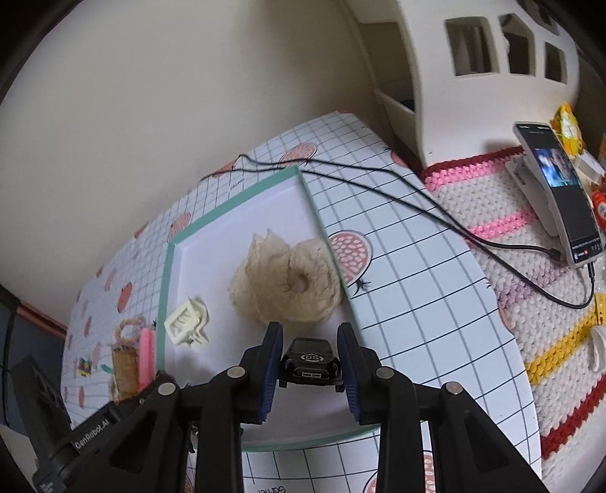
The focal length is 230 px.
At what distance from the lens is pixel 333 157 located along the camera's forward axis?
30.7 cm

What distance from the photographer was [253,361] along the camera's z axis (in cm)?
8.6

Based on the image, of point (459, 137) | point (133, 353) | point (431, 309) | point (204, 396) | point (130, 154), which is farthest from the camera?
point (130, 154)

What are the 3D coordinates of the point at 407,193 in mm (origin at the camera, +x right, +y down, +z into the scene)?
(108, -80, 227)

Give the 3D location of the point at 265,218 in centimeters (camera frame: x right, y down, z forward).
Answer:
(-5.4, -6.3, 29.0)

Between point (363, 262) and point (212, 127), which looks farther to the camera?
point (212, 127)

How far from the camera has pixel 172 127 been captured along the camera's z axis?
0.369 meters

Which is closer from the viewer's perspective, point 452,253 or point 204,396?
point 204,396

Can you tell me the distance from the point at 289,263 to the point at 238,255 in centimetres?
10.2

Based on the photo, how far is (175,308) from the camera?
27.9 cm

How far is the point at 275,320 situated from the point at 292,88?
440 mm

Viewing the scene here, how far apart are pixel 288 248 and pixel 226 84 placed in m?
0.391

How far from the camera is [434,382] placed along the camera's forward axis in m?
0.138

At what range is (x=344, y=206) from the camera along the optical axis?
25.3cm

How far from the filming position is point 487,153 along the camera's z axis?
199mm

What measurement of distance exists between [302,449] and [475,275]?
8.06 inches

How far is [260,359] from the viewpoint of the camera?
0.086 m

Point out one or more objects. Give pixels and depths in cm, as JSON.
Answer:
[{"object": "black toy car", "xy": [310, 361], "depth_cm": 10.4}]
